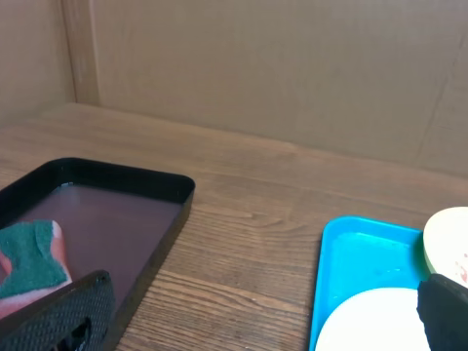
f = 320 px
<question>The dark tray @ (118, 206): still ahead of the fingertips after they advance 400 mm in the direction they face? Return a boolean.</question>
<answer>False</answer>
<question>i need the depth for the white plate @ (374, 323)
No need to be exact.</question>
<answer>281 mm.</answer>
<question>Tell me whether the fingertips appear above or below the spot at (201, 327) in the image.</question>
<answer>Above.</answer>
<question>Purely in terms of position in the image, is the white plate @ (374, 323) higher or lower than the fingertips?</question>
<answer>Lower.</answer>
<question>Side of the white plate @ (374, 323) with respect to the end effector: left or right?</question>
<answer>Right.</answer>
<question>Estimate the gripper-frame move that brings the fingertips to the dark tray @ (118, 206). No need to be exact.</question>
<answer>182 mm left, then 129 mm down, then 257 mm forward.</answer>
